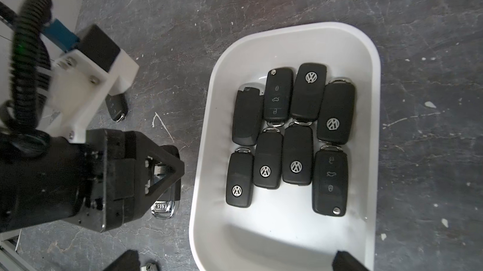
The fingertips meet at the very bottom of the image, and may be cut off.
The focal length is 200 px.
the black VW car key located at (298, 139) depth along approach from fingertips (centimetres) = 14.4
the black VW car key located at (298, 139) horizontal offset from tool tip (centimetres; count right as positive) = 6.5
